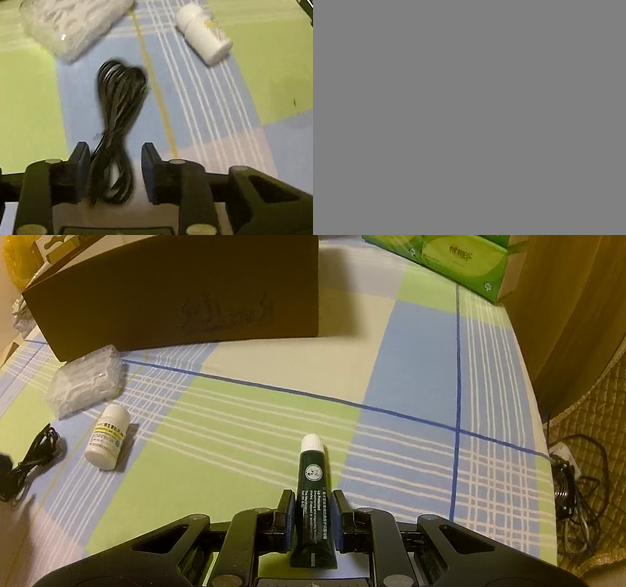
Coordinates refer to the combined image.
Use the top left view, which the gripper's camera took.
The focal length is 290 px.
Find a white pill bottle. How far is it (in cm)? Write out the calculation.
Pixel: (204, 34)
Edge pixels: (189, 45), (215, 23)
Size in pixels = sqrt((215 - 189)^2 + (45 - 23)^2) = 34 px
Real size: about 2.6 cm
Depth = focal length * real size / size in pixels = 290 * 2.6 / 34 = 22.2 cm
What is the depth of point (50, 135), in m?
0.187
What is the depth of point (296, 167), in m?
0.186
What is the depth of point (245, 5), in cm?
25.9
